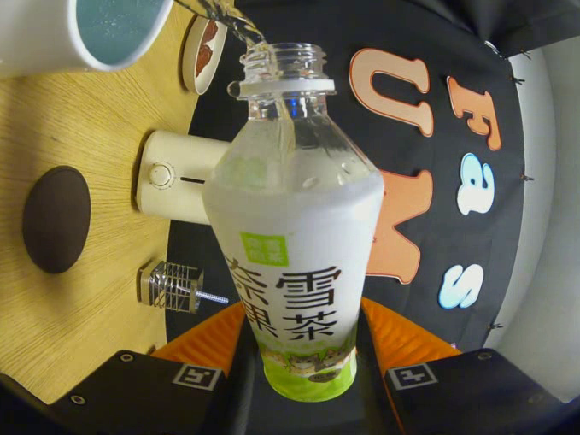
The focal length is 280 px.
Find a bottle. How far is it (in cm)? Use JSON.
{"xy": [295, 185], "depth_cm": 7.0}
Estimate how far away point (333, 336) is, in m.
0.096
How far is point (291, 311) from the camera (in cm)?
8.5
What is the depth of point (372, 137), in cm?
67.2
